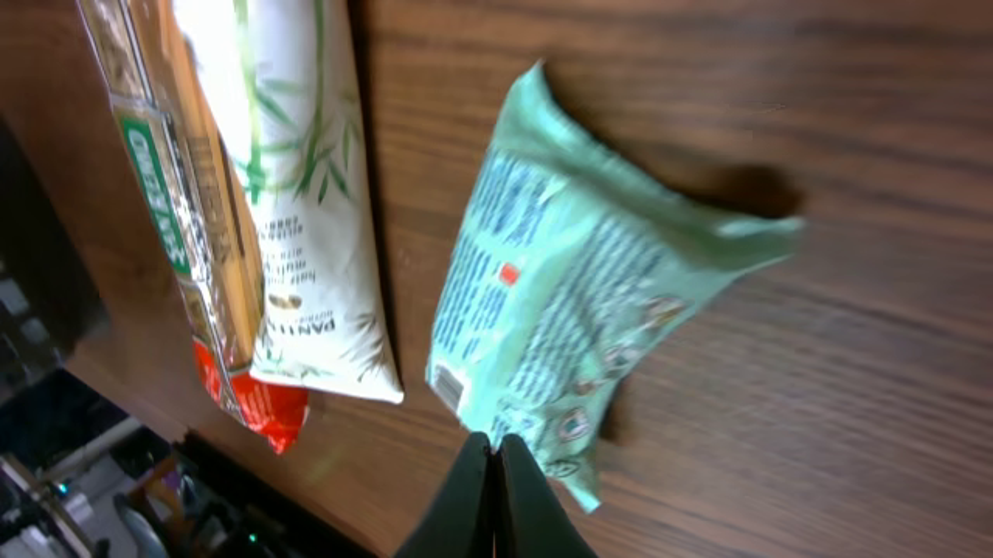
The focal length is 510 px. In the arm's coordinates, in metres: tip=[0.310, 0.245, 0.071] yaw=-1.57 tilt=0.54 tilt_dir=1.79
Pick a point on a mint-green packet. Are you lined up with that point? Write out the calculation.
Mint-green packet: pixel (595, 258)
Spot straight below the gripper: (590, 323)
Offset right in the picture ≈ -0.002 m
Offset up in the picture ≈ 0.019 m
Picture right, in the arm's axes = (cos(yaw), sin(yaw)) = (cos(-1.57), sin(-1.57)) = (0.001, -1.000)
Picture up, in the arm's axes = (-sin(yaw), cos(yaw)) = (1.000, 0.001)
Move = offset right · picture right + offset up · picture up = -0.002 · (0.001, -1.000) + 0.019 · (1.000, 0.001) = (0.019, 0.002) m
New position = tip + move = (0.310, 0.245) + (0.019, 0.002) = (0.329, 0.247) m
Distance to move = √(0.019² + 0.002²) = 0.019 m
Lined up (within 0.02 m)? 0.019 < 0.02, so yes
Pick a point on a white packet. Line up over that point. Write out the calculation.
White packet: pixel (273, 55)
Spot straight below the gripper: (590, 323)
Offset right in the picture ≈ -0.095 m
Offset up in the picture ≈ 0.060 m
Picture right, in the arm's axes = (cos(yaw), sin(yaw)) = (cos(-1.57), sin(-1.57)) = (0.001, -1.000)
Picture up, in the arm's axes = (-sin(yaw), cos(yaw)) = (1.000, 0.001)
Move = offset right · picture right + offset up · picture up = -0.095 · (0.001, -1.000) + 0.060 · (1.000, 0.001) = (0.060, 0.095) m
New position = tip + move = (0.310, 0.245) + (0.060, 0.095) = (0.370, 0.340) m
Distance to move = √(0.060² + 0.095²) = 0.112 m
Lined up before the move (within 0.02 m)? 0.112 ≥ 0.02, so no
